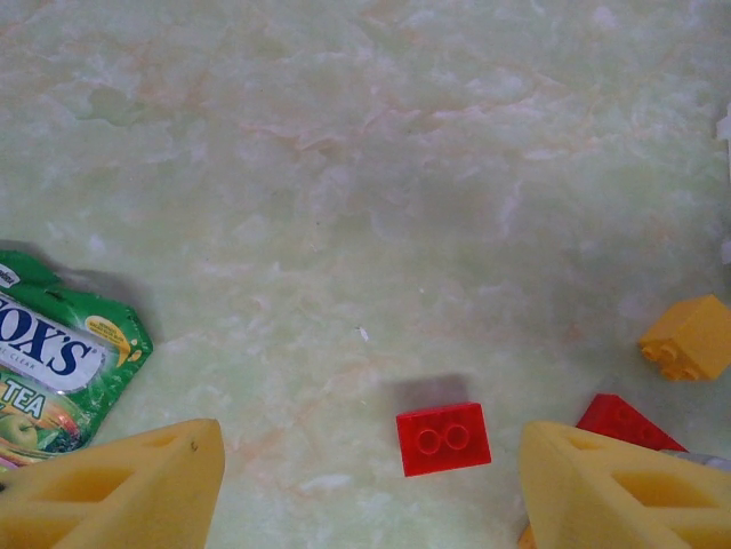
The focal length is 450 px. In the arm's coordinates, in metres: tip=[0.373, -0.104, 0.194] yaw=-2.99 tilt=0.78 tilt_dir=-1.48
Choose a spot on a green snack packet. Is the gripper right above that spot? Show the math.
Green snack packet: pixel (57, 355)
Where the gripper would land: (355, 402)
Error right in the image ≈ -0.166 m
Error up in the image ≈ 0.023 m
Image right, in the arm's axes = (cos(yaw), sin(yaw)) = (cos(-2.99), sin(-2.99)) = (-0.989, -0.151)
Image up, in the arm's axes = (-sin(yaw), cos(yaw)) = (0.151, -0.989)
Move = error right × image right + error up × image up = -0.166 × (-0.989, -0.151) + 0.023 × (0.151, -0.989) = (0.168, 0.002) m
New position = tip + move = (0.373, -0.104) + (0.168, 0.002) = (0.541, -0.102) m
Distance to move = √(0.168² + 0.002²) = 0.168 m
Lined up (within 0.02 m)? 0.168 ≥ 0.02, so no
